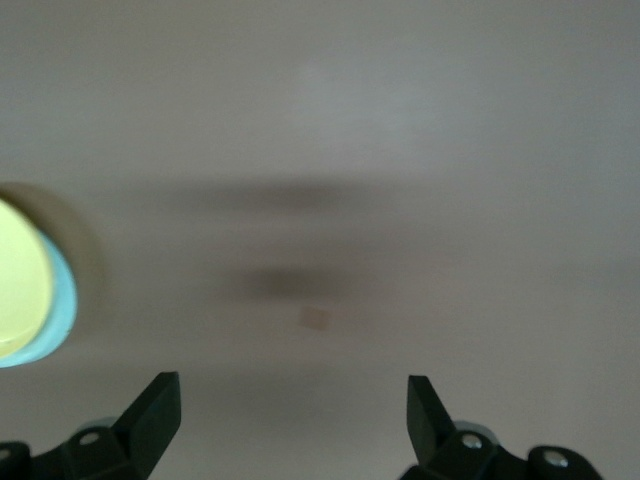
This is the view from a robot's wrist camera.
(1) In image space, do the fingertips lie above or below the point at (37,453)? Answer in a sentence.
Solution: The fingertips appear above the point at (37,453) in the photo.
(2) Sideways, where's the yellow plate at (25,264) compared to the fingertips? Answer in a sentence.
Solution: It comes to 0.282 meters to the left.
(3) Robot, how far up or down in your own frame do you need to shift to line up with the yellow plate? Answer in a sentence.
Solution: I'd say 0.012 meters up.
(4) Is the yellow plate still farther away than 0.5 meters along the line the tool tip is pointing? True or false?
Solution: False
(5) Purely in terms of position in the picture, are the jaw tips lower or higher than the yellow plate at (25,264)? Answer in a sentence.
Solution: In the picture, the jaw tips appear lower than the yellow plate at (25,264).
